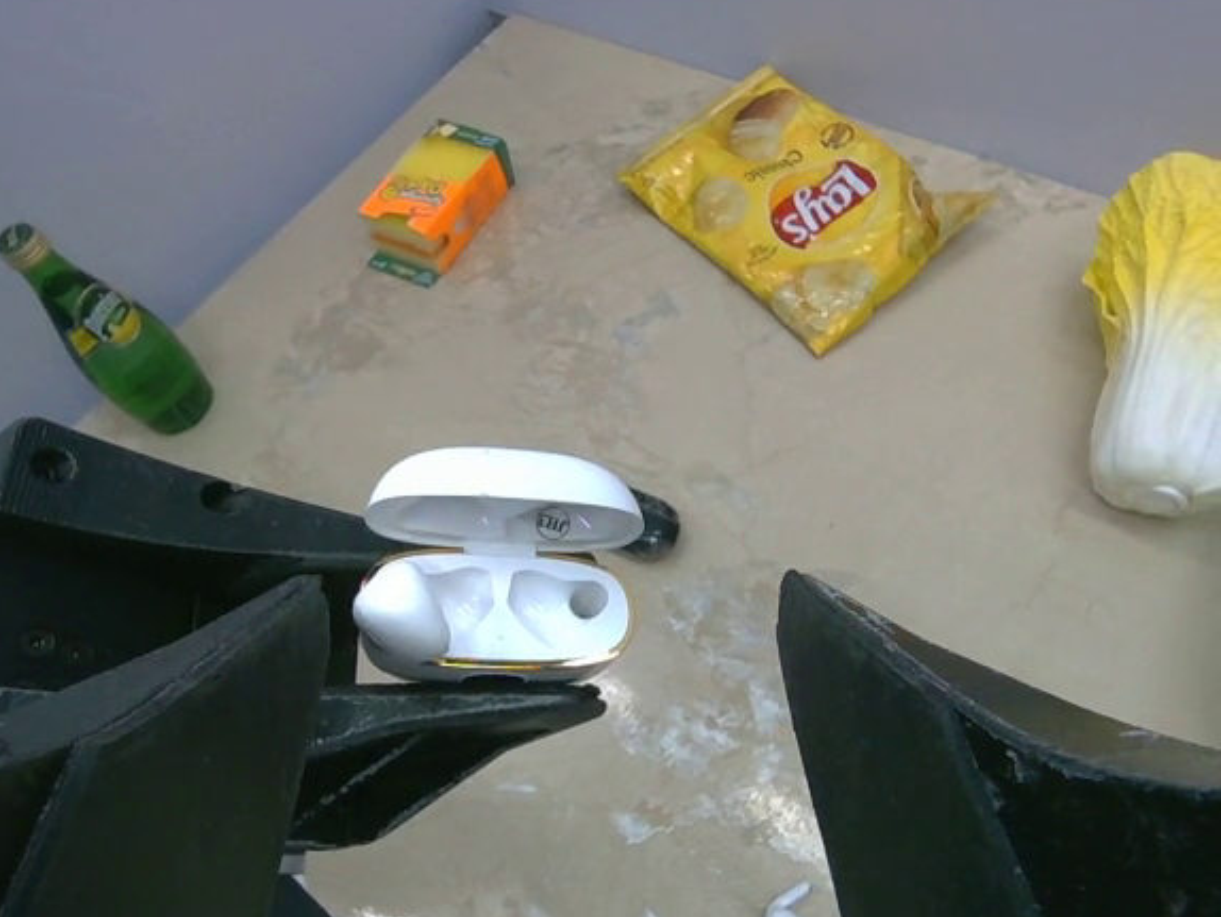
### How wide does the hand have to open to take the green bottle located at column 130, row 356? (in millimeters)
Something like 54mm.

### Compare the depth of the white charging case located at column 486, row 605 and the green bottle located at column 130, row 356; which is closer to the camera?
It looks like the white charging case is nearer.

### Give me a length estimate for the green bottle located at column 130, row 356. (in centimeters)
18.7cm end to end.

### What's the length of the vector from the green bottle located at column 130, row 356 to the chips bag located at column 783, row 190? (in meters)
Roughly 0.491m.

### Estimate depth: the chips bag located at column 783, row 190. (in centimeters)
I'd estimate 63.0cm.

